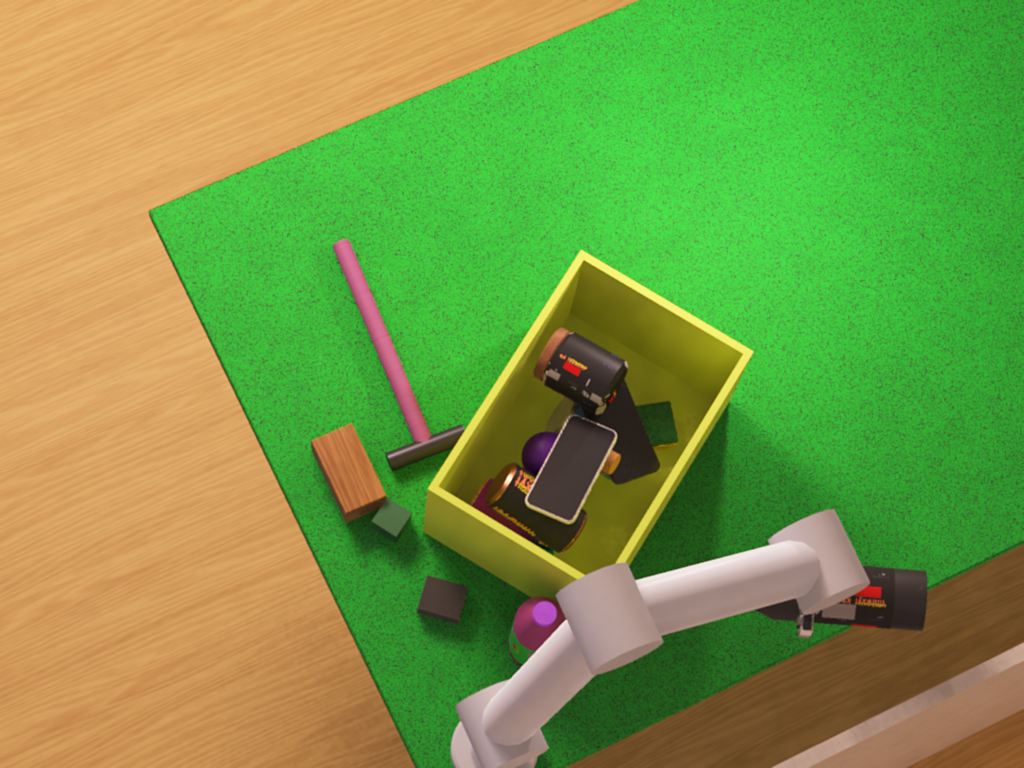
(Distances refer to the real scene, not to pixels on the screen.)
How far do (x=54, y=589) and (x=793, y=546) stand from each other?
1781 millimetres

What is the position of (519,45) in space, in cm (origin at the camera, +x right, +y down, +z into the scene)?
(1.4, -61.2, 473.5)

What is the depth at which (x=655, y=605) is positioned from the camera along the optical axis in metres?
2.836

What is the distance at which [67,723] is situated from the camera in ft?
14.172

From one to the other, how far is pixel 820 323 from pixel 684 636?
0.487 m

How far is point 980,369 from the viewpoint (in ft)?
11.918

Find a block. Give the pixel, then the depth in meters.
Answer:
(442,599), 3.459 meters

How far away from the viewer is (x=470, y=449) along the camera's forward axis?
3413 millimetres

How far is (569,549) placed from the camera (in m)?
3.516

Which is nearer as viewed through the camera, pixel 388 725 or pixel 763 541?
pixel 763 541

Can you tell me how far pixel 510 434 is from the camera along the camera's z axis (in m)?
3.559

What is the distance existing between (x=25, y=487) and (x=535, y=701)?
1643 millimetres

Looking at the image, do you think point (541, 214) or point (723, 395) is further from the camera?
point (541, 214)

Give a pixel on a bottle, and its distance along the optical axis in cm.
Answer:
(533,627), 331.6 cm

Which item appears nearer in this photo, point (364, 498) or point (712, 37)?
point (364, 498)

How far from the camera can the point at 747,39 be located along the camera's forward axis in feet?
12.337

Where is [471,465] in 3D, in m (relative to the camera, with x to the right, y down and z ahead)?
(-0.055, 0.110, 3.529)

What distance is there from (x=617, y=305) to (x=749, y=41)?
0.514 meters

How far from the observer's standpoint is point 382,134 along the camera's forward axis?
3.681 meters
